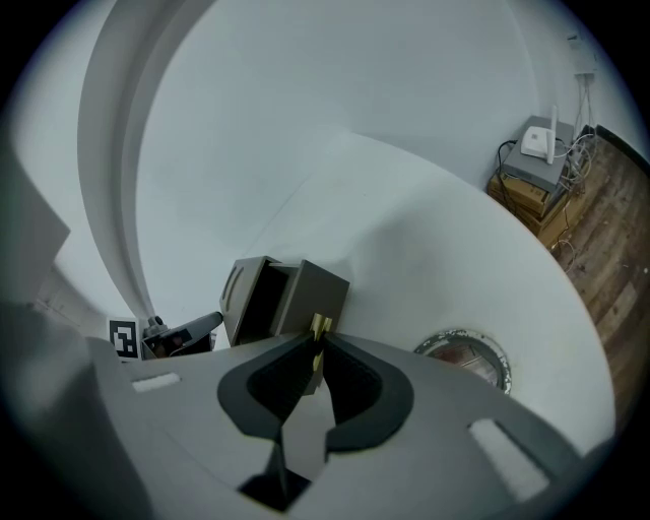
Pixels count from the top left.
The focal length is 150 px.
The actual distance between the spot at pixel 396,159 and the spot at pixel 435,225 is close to fourteen centimetres.
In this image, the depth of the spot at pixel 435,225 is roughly fourteen centimetres.
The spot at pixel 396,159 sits twenty-one centimetres from the camera.
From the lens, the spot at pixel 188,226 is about fifty-two centimetres away.
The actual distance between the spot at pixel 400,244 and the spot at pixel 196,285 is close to one hundred fifteen centimetres.
